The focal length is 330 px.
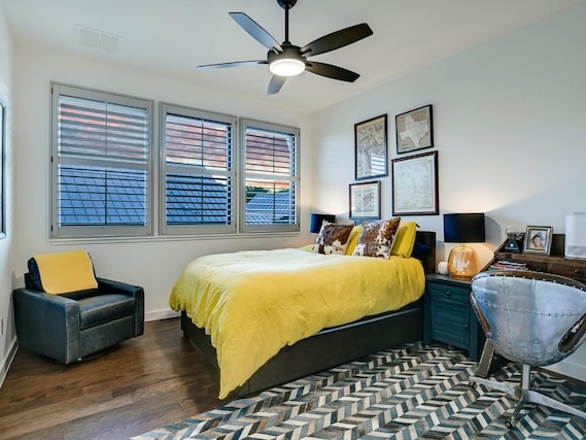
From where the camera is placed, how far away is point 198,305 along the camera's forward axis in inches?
101

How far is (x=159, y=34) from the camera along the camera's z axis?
3003 millimetres

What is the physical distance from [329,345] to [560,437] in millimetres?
1414

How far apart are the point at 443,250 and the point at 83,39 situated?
4.09m

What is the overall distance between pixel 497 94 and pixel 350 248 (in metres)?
2.01

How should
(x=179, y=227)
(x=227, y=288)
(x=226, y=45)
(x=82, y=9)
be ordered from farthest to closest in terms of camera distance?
(x=179, y=227), (x=226, y=45), (x=82, y=9), (x=227, y=288)

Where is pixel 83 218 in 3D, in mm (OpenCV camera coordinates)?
(-2236, -10, 3554)

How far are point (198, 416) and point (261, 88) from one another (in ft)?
12.0

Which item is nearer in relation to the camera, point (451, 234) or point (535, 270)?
point (535, 270)

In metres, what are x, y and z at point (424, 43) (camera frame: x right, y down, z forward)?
(1.26, -1.68, 3.15)

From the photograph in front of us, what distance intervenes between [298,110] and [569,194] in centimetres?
360

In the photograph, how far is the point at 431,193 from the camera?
11.7 ft

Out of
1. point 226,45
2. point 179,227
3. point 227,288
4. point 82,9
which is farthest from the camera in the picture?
point 179,227

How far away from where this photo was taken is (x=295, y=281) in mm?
2365

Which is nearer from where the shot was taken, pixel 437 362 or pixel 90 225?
pixel 437 362

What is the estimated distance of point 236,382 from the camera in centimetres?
197

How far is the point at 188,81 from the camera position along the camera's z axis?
4089 millimetres

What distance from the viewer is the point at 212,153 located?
435 centimetres

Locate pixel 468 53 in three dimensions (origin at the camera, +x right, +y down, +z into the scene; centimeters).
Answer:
(172, -164, 324)

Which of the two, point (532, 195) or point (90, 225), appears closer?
point (532, 195)

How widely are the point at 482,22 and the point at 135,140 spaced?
12.0 ft

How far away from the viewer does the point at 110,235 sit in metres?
3.68

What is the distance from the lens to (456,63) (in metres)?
3.34
